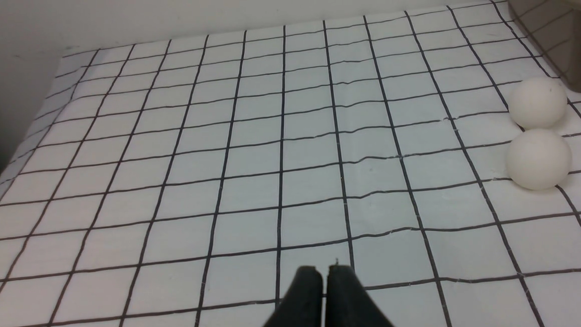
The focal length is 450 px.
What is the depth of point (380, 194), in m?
0.303
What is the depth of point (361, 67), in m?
0.428
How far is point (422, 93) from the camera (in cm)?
38.3
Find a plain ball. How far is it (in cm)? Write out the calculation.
Pixel: (538, 157)
Edges: (539, 129), (539, 189)
Span in pixels = 189 − 129 = 60 px
Real span ≈ 3.8 cm
Depth = focal length × real span / span in pixels = 450 × 3.8 / 60 = 28.5 cm
